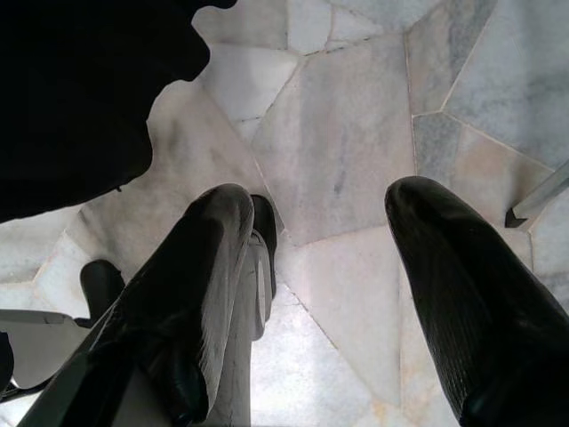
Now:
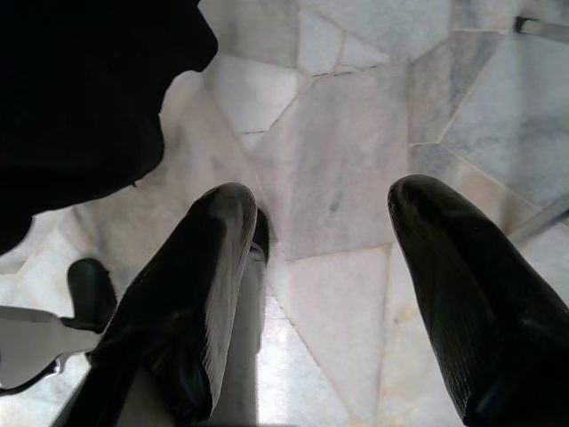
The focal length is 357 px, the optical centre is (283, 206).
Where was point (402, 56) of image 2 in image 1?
[396, 25]
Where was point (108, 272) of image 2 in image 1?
[119, 272]
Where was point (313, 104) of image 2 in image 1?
[308, 84]
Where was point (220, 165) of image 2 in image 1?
[219, 156]
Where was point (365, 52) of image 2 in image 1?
[357, 24]
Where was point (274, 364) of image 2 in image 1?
[291, 350]
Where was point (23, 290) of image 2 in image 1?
[40, 296]
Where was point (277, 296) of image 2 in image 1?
[288, 283]
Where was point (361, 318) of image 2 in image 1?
[375, 298]
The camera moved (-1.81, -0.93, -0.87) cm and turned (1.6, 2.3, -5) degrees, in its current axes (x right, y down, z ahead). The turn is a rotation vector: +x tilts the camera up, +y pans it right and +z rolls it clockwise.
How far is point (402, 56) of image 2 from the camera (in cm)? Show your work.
Match in image 1: (396, 25)
Lens distortion: small
Corrected for the turn = (396, 25) rotated by (-1.6, -2.3, 5) degrees = (394, 49)
Shift in x = 394 - 402 = -8 px, too small to triangulate
Depth ≈ 64.6 cm
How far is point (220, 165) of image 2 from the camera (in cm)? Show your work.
Match in image 1: (219, 156)
Lens distortion: small
Corrected for the turn = (219, 156) rotated by (-1.6, -2.3, 5) degrees = (209, 160)
Shift in x = 209 - 220 = -11 px
Pixels from centre = 209 - 283 = -74 px
Depth = (focal length * move right - pixels from centre * move ahead) / shift = (357 * (-1.81) - (-74) * (-0.87)) / (-11) = (-646.17 - 64.38) / (-11) = -710.55 / (-11) = 64.6 cm
